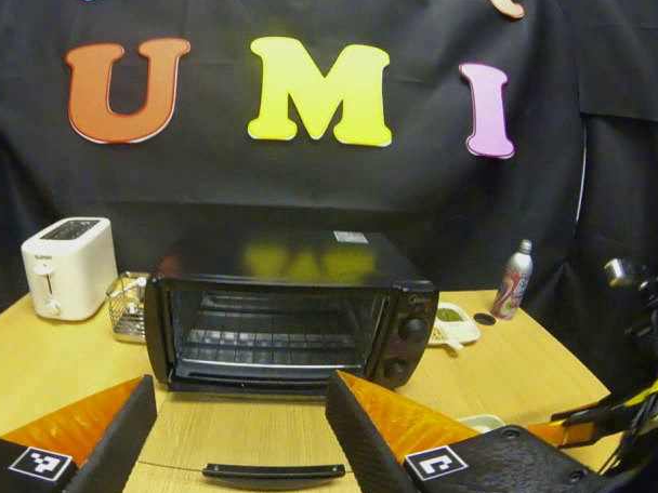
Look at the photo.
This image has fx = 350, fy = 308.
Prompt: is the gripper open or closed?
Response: it's open

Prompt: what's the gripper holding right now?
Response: it isn't holding anything.

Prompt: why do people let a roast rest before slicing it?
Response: resting helps the meat keep more of its juices when it's cut.

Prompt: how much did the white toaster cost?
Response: can't tell from the photo

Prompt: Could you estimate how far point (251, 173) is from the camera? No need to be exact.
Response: 0.70m

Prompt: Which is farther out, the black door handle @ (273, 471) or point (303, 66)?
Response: Point (303, 66)

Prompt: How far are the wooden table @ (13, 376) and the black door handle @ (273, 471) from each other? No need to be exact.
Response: 0.37m

